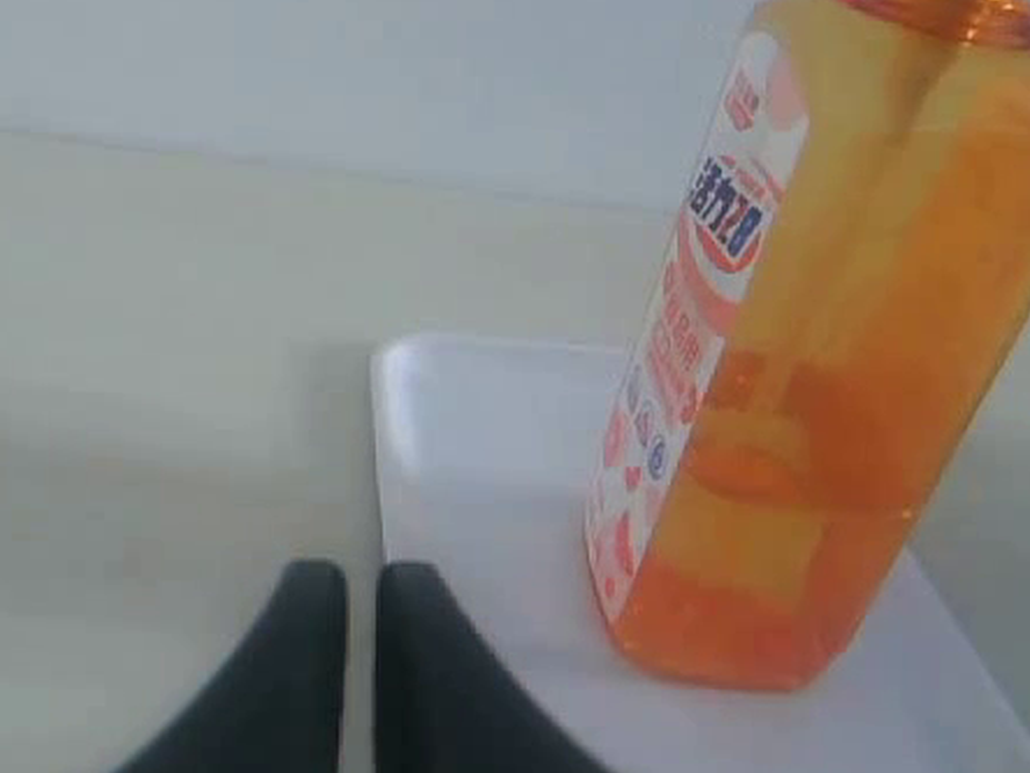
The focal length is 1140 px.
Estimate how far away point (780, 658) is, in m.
0.359
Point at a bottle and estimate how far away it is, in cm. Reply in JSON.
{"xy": [901, 168], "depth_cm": 27.6}
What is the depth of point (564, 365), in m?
0.517
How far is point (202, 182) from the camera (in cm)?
63.9
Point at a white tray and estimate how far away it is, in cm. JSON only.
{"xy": [896, 771], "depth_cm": 34.6}
